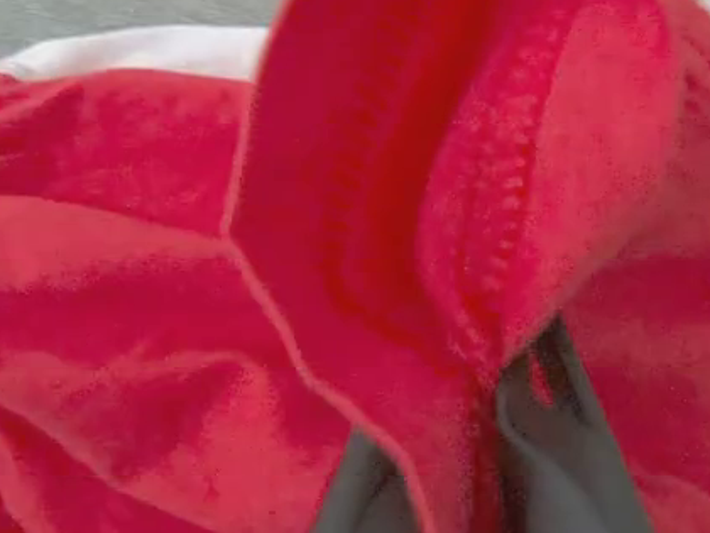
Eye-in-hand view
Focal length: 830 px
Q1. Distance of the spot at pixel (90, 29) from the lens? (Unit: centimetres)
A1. 23.6cm

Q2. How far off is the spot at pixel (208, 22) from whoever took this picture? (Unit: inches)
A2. 8.8in

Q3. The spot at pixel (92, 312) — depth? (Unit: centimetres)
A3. 17.8cm

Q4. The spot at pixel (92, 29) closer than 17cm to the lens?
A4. no

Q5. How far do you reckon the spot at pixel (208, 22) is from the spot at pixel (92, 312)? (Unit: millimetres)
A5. 87mm

